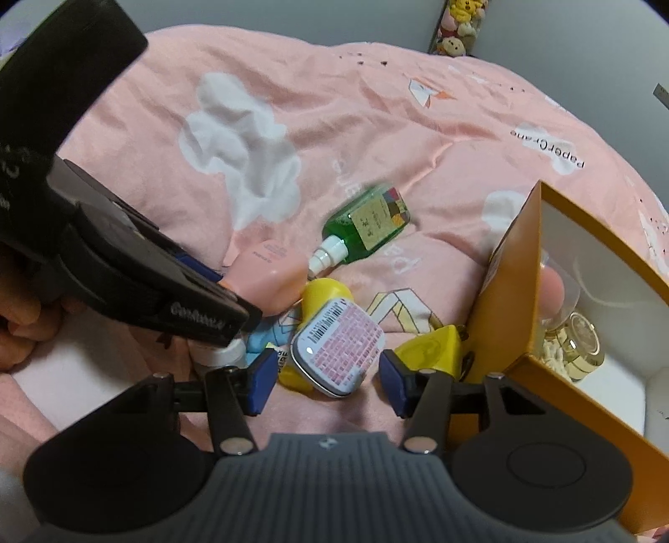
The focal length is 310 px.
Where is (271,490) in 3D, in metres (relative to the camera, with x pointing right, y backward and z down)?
(-0.009, -0.042, 0.034)

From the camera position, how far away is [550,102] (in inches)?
31.73

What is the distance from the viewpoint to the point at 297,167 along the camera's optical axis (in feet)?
0.890

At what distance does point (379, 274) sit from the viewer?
0.813ft

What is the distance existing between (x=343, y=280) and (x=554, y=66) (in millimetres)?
2127

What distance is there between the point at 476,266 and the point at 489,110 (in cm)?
46.1

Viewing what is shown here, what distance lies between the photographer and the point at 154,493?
0.124 ft

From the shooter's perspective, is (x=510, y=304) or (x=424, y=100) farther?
(x=424, y=100)

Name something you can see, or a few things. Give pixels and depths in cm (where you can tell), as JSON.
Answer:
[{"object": "orange box", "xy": [505, 300]}, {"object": "gold-lidded jar", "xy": [582, 338], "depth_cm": 22.7}, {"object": "white-capped jar", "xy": [217, 354]}, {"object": "yellow case", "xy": [430, 349], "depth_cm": 18.0}, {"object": "yellow bottle", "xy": [324, 292], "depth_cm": 22.0}, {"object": "pink-patterned tin", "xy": [337, 350], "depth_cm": 18.1}]

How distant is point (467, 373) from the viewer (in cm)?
15.9

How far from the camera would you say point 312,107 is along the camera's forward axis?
28.9cm

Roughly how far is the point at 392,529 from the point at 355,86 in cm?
41.8

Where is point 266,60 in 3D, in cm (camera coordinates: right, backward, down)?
(-6.5, -26.3, -23.1)

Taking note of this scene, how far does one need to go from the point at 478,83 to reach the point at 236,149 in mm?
629

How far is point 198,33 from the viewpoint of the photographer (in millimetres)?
225

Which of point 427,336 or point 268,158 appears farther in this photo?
point 268,158

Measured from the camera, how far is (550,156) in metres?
0.461

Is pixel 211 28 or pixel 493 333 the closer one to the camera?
pixel 493 333
